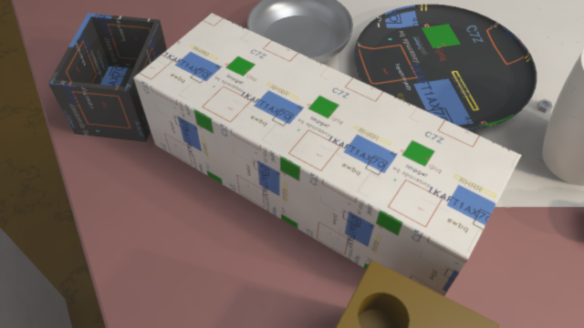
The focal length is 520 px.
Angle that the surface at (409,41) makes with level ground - 0 deg
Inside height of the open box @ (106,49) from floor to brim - 51 mm
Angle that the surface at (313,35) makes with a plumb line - 90 deg
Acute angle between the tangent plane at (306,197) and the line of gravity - 0 deg
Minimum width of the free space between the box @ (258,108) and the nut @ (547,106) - 118 mm
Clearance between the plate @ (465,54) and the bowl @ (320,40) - 7 mm
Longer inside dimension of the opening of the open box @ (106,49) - 69 mm
